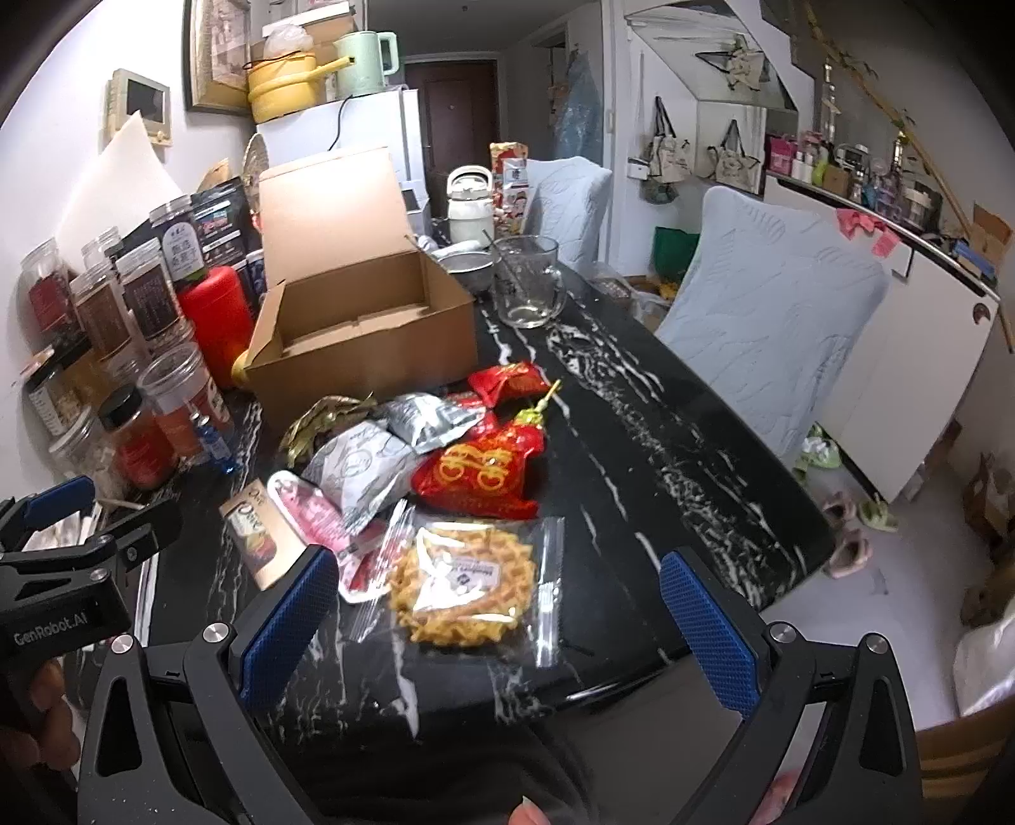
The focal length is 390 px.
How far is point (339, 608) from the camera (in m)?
0.233
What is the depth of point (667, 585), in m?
0.103
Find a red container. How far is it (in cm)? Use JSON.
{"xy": [216, 304], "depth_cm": 37.1}
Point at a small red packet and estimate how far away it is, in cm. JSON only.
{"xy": [495, 385], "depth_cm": 37.6}
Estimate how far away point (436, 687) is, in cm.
19.6
